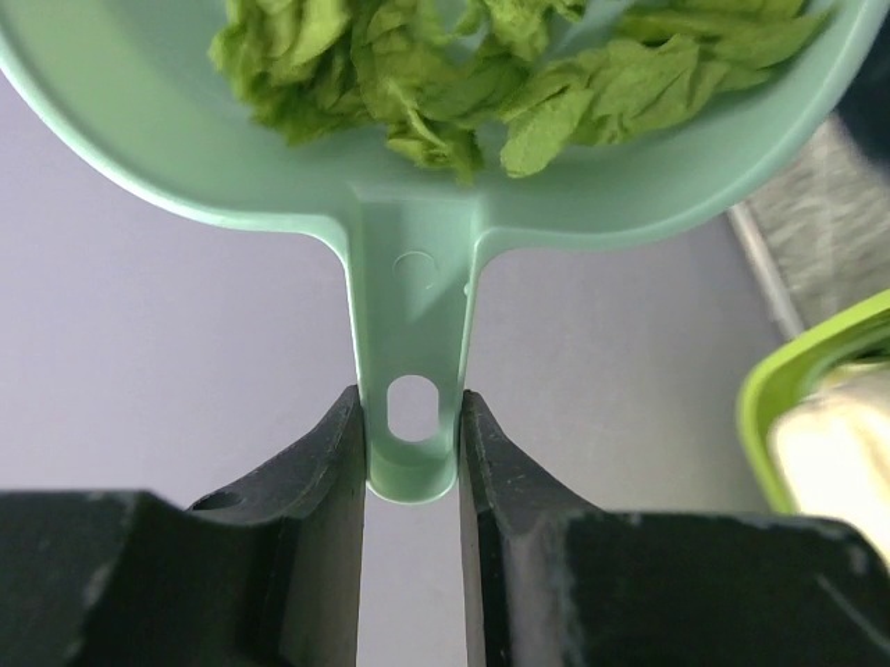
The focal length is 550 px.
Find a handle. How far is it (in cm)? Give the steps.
Location: (409, 256)
Edges: (354, 348), (466, 350)
Span in pixels = √((466 − 354)² + (350 − 348)²) = 112 px
Physical span ≈ 2.4 cm
Depth = focal length × physical span / span in pixels = 550 × 2.4 / 112 = 11.8 cm
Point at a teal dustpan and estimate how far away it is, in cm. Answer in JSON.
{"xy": [116, 72], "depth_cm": 10.2}
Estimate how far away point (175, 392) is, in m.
0.280
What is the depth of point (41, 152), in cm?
28.6
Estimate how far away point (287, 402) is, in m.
0.296
